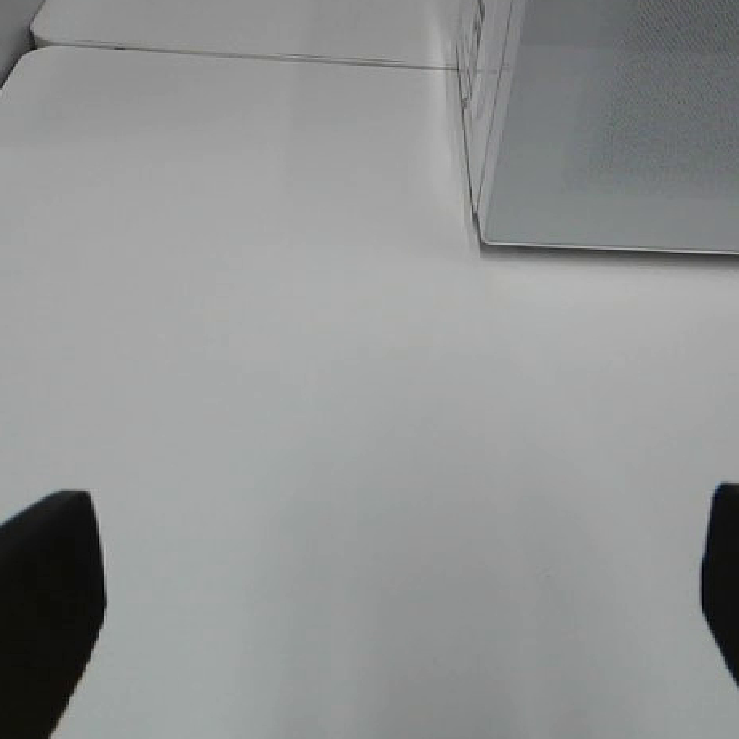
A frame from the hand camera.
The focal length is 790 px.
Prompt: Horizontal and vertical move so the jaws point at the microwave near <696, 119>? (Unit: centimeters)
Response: right 16.5 centimeters; up 3.0 centimeters

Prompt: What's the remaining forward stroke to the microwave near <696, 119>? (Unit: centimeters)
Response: 34.8 centimeters

